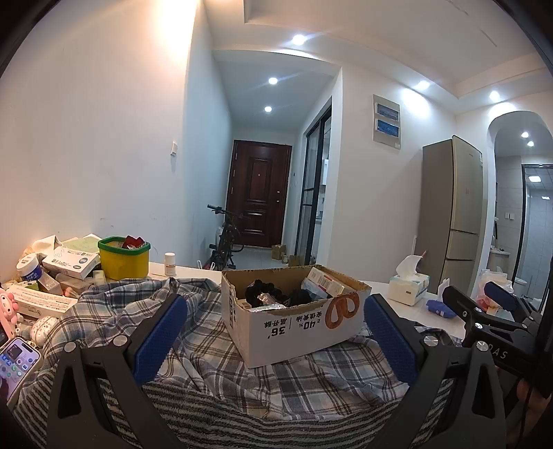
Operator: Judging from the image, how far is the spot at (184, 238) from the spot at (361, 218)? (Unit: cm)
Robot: Approximately 156.9 cm
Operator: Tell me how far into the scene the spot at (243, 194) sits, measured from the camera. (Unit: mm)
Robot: Approximately 4211 mm
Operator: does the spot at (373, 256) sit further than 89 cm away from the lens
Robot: Yes
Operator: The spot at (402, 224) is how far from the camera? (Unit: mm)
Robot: Approximately 1760 mm
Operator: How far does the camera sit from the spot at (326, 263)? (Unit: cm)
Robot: Approximately 175.1 cm
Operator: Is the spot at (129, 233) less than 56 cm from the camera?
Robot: No
